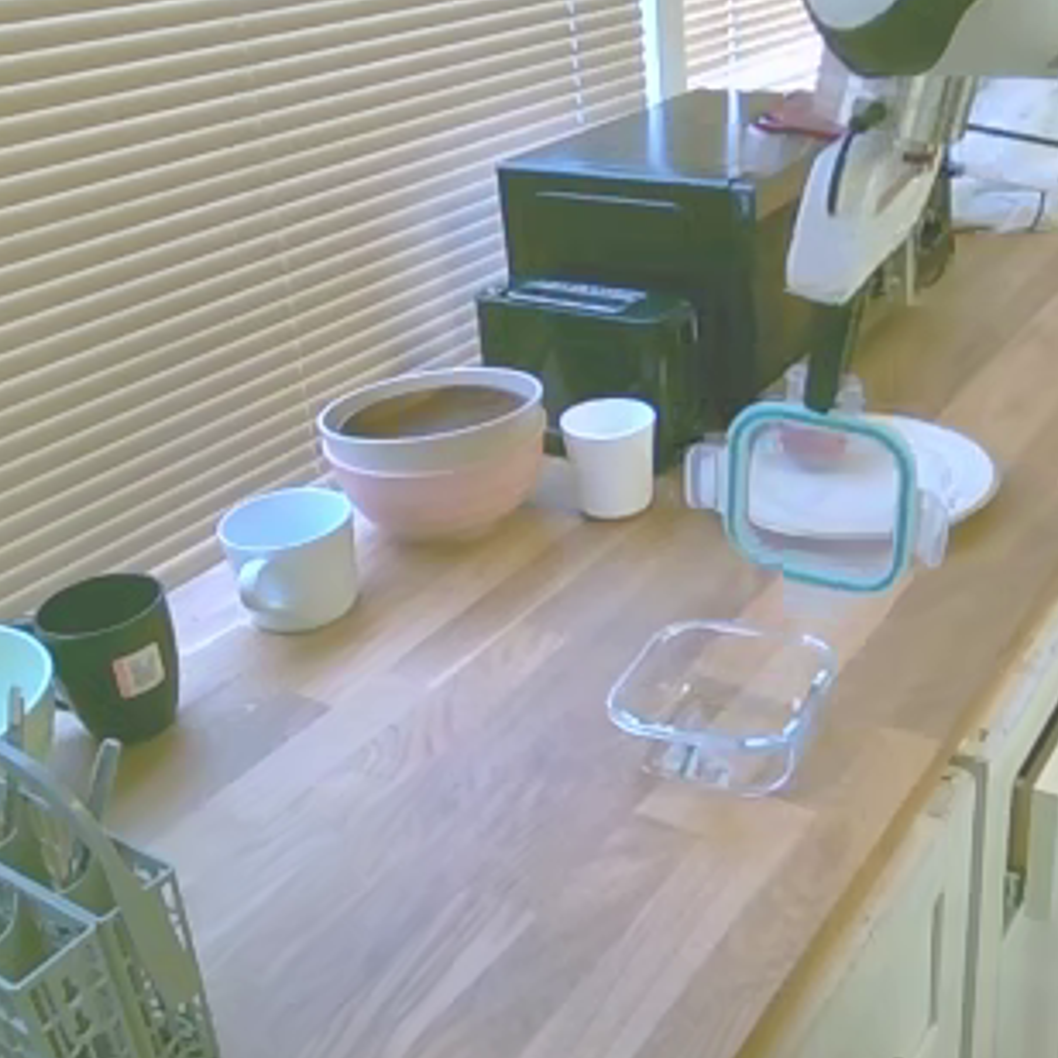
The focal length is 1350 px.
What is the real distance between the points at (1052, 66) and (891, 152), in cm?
10.6
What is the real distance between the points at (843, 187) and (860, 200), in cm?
1.1
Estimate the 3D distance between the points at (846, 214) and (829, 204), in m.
0.01
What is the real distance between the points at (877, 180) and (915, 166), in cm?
5.9
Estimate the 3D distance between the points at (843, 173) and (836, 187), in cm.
0.8
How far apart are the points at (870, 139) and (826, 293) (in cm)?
8.8
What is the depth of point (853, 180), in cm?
68.8
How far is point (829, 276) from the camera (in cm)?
70.4
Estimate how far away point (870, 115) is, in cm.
70.6
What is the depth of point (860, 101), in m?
0.72
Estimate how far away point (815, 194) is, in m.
0.69
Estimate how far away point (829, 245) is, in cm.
69.9
